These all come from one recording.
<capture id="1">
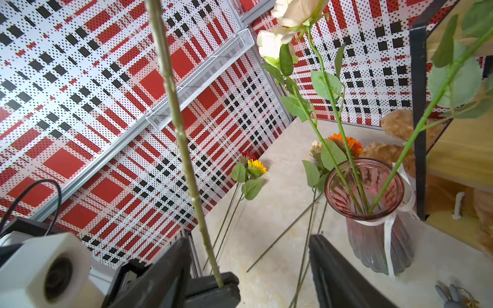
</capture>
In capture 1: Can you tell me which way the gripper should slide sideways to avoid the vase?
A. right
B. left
B
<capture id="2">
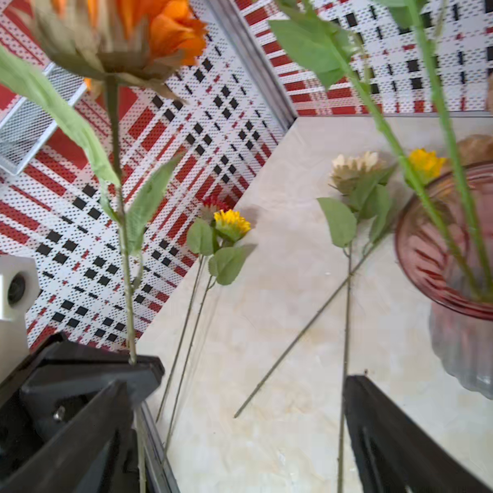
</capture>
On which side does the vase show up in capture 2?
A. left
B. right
B
